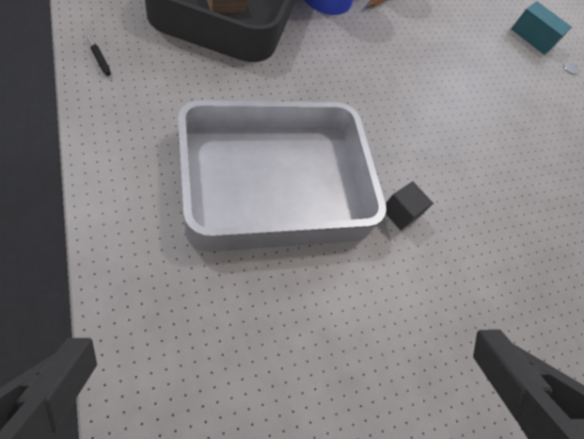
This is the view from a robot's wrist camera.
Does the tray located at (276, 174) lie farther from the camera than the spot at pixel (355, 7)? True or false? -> False.
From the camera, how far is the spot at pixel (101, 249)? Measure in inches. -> 13.7
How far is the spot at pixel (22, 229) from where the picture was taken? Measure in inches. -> 45.7
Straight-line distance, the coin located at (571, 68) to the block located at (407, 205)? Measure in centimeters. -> 41.1
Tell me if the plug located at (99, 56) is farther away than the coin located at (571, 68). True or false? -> False.
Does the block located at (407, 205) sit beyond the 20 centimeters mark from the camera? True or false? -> True.
